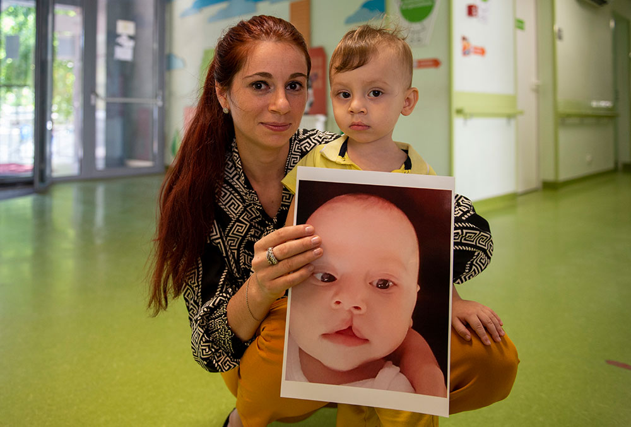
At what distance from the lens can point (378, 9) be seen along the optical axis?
4.81m

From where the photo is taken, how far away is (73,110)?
7.33 metres

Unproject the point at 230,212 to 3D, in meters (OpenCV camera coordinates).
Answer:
(-0.21, 0.00, 1.31)

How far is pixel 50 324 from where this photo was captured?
223 cm

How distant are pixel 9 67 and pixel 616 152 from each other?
9.23 meters

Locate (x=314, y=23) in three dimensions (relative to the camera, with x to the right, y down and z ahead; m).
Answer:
(-0.01, -2.01, 5.60)

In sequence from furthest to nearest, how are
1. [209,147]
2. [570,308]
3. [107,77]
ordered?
[107,77]
[570,308]
[209,147]

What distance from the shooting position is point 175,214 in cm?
127

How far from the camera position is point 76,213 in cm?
479

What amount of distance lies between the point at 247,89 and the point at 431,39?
3730 millimetres

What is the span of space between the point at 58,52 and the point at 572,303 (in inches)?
280

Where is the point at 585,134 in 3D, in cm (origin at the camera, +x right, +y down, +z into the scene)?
(380, -111, 743)

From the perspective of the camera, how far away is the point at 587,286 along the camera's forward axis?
269cm

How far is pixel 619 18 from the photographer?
8.76m

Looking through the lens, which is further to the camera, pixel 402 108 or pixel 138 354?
pixel 138 354

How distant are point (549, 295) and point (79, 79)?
6859 millimetres

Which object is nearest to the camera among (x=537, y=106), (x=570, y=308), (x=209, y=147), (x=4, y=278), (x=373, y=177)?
(x=373, y=177)

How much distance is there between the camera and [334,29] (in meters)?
5.41

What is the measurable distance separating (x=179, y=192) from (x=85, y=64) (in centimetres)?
697

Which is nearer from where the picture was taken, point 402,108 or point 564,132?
point 402,108

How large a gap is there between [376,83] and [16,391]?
58.7 inches

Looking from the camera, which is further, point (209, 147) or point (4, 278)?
point (4, 278)

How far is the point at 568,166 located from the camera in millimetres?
6816
